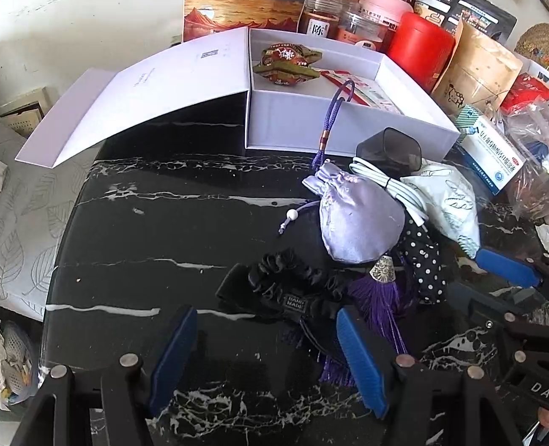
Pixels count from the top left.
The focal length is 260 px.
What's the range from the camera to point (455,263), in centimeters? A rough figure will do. 19 centimeters
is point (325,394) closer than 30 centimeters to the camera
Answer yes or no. yes
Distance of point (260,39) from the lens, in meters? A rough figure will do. 0.31 meters
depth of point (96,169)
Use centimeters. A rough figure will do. 19 centimeters
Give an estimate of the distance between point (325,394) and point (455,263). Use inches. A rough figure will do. 7 inches
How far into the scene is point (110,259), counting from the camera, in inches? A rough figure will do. 6 inches
